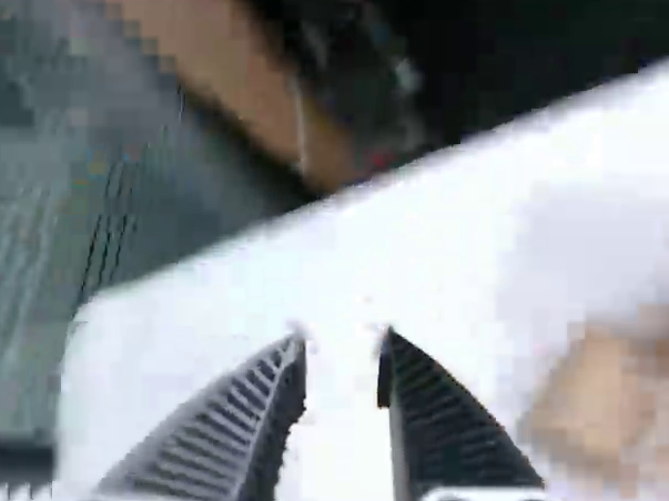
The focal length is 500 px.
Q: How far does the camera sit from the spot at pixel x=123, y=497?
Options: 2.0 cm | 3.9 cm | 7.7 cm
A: 7.7 cm
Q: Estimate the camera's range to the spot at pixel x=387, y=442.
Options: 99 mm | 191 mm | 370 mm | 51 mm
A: 370 mm
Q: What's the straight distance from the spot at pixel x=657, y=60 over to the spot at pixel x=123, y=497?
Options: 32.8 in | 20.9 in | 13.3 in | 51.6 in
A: 32.8 in
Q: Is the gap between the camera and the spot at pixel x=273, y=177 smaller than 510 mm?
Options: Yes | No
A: No
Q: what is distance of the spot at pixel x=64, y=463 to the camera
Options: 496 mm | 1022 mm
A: 496 mm
